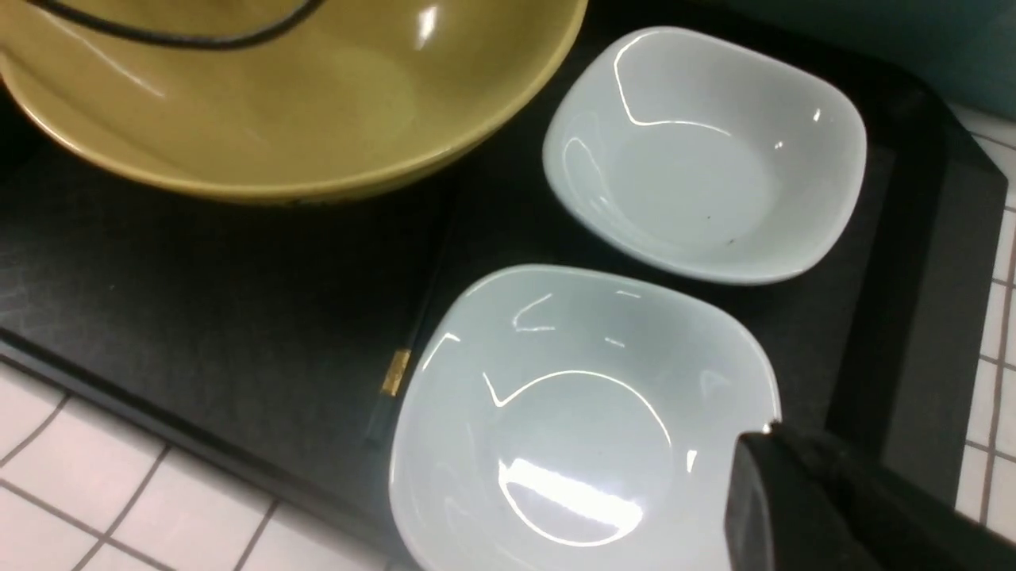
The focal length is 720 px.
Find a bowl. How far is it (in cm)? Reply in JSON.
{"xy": [707, 143], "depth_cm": 33.9}
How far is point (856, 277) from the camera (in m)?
0.309
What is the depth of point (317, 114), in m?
0.332
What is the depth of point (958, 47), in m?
0.324
